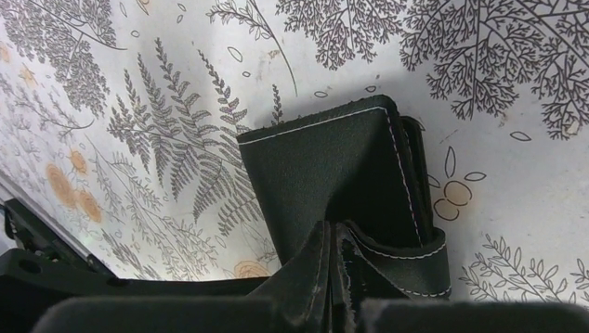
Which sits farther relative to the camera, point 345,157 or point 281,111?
point 281,111

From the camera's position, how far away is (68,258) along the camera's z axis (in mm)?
376

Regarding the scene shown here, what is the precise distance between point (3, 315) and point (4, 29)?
0.23 m

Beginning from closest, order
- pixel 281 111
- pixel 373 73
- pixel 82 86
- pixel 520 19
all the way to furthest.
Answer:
pixel 520 19
pixel 373 73
pixel 281 111
pixel 82 86

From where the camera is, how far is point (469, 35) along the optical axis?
0.366 ft

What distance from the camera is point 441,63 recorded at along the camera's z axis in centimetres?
11.9

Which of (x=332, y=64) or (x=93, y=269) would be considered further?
(x=93, y=269)

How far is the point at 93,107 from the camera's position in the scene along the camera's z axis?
0.26 meters

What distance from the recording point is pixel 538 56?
0.10 m

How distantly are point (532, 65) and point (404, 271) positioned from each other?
0.07 metres

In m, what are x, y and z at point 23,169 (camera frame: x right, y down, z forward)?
(-0.240, 0.003, 0.381)

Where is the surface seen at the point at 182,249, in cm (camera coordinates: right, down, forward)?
(-7.0, 5.3, 26.1)

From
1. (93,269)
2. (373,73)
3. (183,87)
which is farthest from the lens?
(93,269)

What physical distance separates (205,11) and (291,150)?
71mm

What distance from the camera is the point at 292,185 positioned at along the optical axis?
15.8cm

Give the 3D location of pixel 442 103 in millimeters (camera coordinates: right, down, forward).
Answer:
(47, -20, 123)

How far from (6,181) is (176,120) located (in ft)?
1.01

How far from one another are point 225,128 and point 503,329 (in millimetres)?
172

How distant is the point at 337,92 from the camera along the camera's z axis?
146mm

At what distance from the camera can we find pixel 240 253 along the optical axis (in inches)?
8.80

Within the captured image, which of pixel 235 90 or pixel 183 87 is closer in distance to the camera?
pixel 235 90

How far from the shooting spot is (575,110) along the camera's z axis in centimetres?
10.1

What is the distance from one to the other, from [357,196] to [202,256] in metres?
0.14
